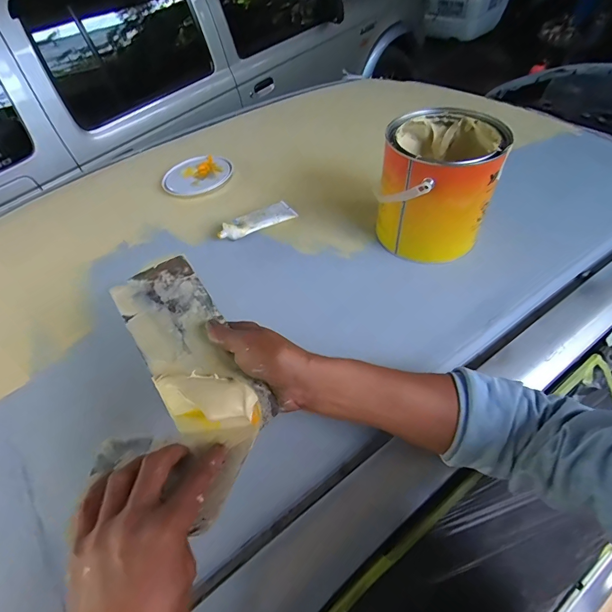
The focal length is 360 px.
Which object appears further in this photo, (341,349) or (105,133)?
(105,133)

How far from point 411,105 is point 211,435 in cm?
107.6

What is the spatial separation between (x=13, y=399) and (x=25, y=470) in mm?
111

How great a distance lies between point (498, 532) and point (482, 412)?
0.726 ft

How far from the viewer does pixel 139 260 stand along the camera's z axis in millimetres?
620

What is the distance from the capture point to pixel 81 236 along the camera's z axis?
695 millimetres

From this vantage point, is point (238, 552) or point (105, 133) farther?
point (105, 133)

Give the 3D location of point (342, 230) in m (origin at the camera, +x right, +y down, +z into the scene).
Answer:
(0.064, -0.132, 0.644)

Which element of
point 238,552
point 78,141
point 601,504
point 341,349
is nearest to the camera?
point 601,504

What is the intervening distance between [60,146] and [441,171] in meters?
1.813

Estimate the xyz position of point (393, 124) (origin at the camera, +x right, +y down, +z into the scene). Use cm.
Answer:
(12.2, -25.3, 50.8)

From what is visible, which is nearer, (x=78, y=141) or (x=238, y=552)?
(x=238, y=552)

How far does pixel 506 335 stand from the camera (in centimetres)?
47.9

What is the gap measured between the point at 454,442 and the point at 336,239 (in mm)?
378

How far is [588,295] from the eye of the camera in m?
0.509

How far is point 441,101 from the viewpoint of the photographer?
1.019m

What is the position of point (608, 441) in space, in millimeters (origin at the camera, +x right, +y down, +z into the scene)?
(233, 104, 281)

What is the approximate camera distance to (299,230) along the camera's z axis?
2.142 ft

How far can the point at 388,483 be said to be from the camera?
403 millimetres

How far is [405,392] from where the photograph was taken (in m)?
0.339

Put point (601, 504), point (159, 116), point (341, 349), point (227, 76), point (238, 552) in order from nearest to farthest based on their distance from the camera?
point (601, 504) < point (238, 552) < point (341, 349) < point (159, 116) < point (227, 76)

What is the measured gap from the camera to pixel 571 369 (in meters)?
0.475

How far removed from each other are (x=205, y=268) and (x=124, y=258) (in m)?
0.147
